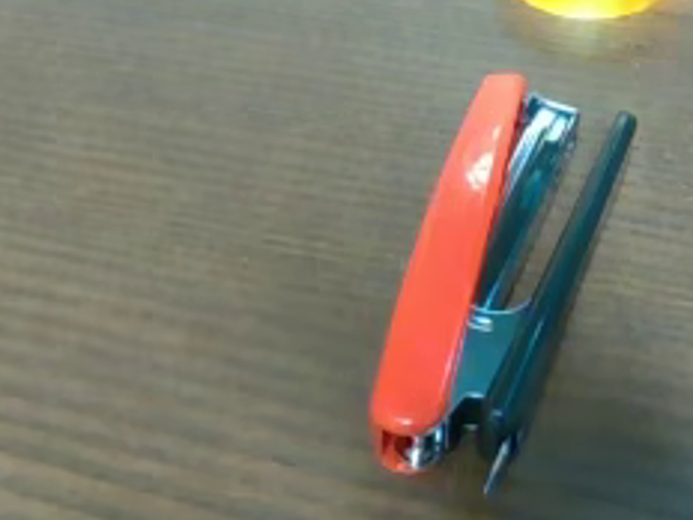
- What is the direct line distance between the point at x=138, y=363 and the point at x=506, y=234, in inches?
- 3 inches
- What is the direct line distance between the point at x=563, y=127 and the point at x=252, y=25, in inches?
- 4 inches
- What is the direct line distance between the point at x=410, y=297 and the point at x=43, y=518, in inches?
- 3 inches
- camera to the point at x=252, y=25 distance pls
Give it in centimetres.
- 29 centimetres
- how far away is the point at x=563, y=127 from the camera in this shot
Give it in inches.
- 9 inches
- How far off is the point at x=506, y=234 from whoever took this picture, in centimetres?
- 22 centimetres
